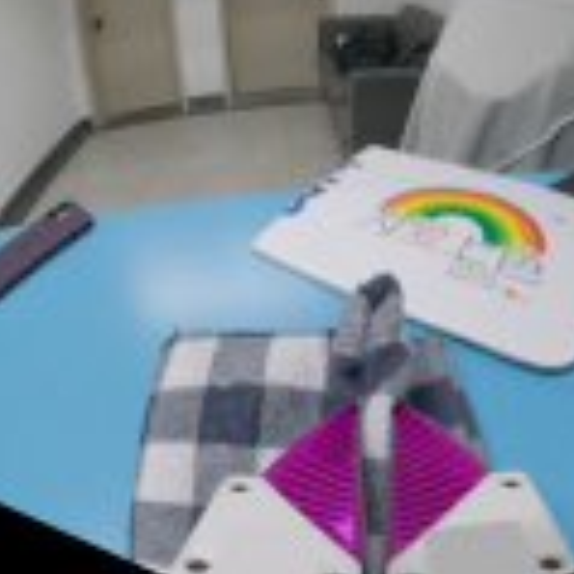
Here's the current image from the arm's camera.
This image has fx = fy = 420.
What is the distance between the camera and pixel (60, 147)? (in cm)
Around 296.0 cm.
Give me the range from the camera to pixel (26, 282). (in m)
0.376 m or so.
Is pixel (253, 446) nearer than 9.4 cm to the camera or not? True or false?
false
